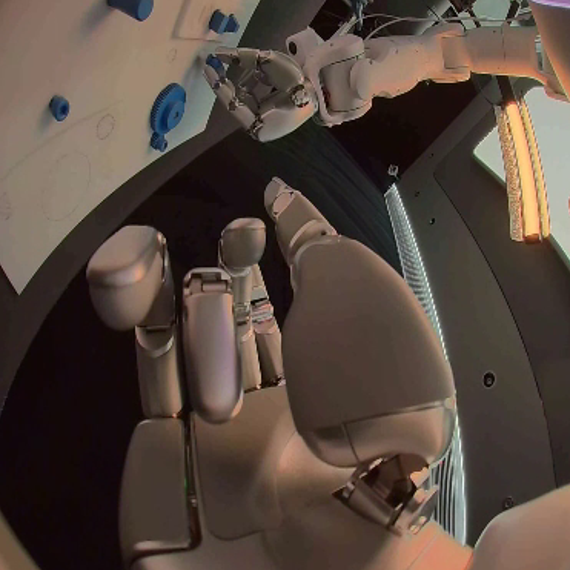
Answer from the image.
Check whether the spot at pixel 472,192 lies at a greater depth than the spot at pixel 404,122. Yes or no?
No
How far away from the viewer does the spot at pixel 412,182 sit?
Approximately 247 cm
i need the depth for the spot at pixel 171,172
Approximately 37 cm
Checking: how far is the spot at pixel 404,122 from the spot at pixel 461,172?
Approximately 105 cm
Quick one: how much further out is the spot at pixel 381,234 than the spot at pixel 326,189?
Approximately 49 cm
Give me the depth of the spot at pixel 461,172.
Approximately 176 cm
